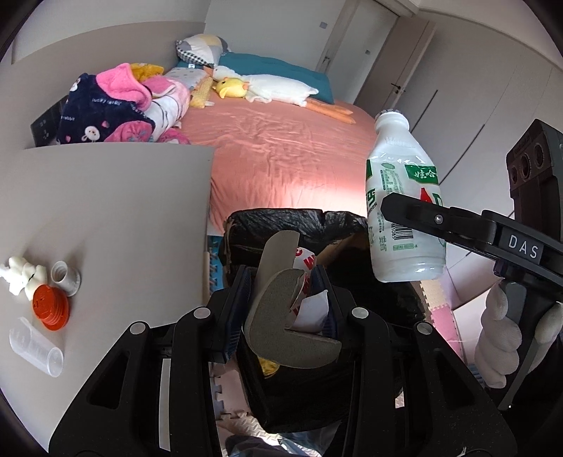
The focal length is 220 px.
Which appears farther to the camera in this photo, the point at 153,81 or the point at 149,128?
the point at 153,81

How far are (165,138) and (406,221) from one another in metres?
0.742

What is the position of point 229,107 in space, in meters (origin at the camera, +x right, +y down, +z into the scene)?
(-0.295, -0.660, 1.078)

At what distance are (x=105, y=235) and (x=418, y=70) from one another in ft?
9.928

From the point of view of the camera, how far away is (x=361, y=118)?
169.4 cm

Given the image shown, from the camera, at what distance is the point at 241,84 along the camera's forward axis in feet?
3.791

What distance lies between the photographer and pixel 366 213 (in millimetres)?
988

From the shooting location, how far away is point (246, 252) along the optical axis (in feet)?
1.488

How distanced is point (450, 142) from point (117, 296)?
242.4cm

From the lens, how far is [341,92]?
3.591m

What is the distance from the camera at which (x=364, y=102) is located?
8.717 feet

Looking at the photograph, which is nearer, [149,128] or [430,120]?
[149,128]

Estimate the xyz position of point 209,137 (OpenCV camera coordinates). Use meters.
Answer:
(-0.306, -0.363, 0.829)

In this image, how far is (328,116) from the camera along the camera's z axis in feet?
4.723

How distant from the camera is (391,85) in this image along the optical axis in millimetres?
2056

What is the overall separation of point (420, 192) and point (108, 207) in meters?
0.326

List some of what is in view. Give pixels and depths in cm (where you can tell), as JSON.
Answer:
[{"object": "clear plastic cup", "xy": [35, 348]}, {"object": "grey table", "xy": [105, 211], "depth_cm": 20.1}, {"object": "small white cap", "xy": [65, 278]}, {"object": "pink bed", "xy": [281, 155], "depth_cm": 92.1}, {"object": "orange lid", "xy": [49, 308]}, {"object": "crumpled white-and-red wrapper", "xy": [309, 309], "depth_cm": 7.8}]

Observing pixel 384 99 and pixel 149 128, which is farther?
pixel 384 99
